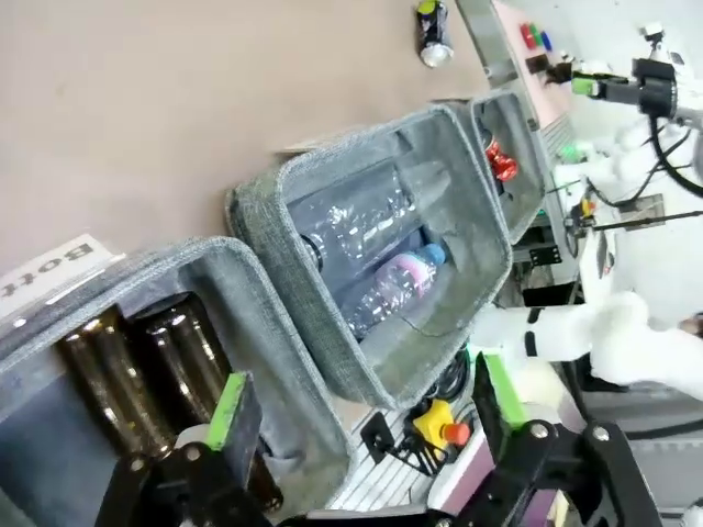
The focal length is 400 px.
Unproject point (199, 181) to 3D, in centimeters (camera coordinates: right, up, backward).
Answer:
(-12.8, 7.4, -31.3)

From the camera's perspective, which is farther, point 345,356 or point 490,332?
point 490,332

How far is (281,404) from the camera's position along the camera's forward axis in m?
0.315

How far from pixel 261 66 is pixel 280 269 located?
0.225m

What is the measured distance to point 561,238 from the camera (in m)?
1.670

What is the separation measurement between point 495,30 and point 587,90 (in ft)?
3.954

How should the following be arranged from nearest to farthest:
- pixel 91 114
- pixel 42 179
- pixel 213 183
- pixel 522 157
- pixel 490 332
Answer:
pixel 42 179
pixel 91 114
pixel 213 183
pixel 522 157
pixel 490 332

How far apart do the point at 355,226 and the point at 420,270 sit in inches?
3.37

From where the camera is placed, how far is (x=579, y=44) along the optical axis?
205.5 cm

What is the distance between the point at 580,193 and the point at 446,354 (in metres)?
1.704

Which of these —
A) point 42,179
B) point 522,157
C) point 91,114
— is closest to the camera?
point 42,179

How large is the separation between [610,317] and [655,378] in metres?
0.149

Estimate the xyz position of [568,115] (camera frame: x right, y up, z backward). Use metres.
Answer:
(1.234, 0.873, -1.921)

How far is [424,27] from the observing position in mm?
592

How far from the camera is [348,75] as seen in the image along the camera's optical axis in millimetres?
461

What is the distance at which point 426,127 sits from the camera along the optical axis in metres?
0.463

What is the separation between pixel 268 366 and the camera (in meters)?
0.295

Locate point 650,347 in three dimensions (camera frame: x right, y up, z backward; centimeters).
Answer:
(53.2, -13.9, -55.8)

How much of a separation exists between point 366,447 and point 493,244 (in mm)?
385

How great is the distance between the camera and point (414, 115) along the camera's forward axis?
0.399 m

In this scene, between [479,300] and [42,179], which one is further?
[479,300]

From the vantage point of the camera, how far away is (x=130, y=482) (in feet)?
0.260

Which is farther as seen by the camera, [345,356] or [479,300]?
[479,300]
